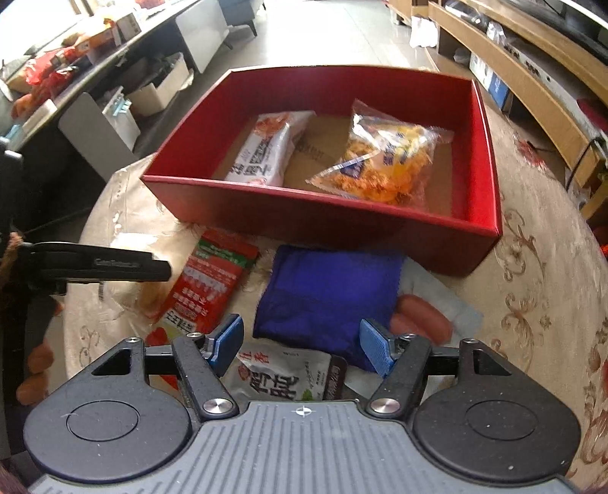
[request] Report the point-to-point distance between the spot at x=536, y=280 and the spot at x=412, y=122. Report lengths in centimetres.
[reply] The real-world distance between the spot at x=536, y=280 and the spot at x=412, y=122 is approximately 19.9 centimetres.
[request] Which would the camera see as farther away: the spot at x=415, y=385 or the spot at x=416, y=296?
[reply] As for the spot at x=415, y=385 and the spot at x=416, y=296, the farther away is the spot at x=416, y=296.
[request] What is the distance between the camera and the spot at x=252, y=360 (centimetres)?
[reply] The camera is separated from the spot at x=252, y=360 by 17.7 centimetres.
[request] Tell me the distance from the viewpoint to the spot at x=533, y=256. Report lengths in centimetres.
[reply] From where the picture was taken, the spot at x=533, y=256 is about 18.2 centimetres away.
